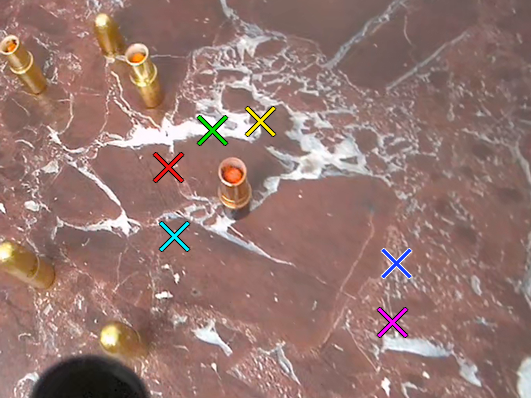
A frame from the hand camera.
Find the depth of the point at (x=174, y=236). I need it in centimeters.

around 37.2 centimetres

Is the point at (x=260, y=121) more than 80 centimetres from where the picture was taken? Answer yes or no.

no

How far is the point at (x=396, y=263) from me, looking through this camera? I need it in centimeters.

around 37.2 centimetres

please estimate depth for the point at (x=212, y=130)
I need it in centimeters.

around 39.6 centimetres

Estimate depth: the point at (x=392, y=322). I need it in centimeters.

around 36.2 centimetres

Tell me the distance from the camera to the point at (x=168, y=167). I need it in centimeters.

around 38.7 centimetres

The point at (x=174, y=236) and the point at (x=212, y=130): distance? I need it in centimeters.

around 7.9 centimetres

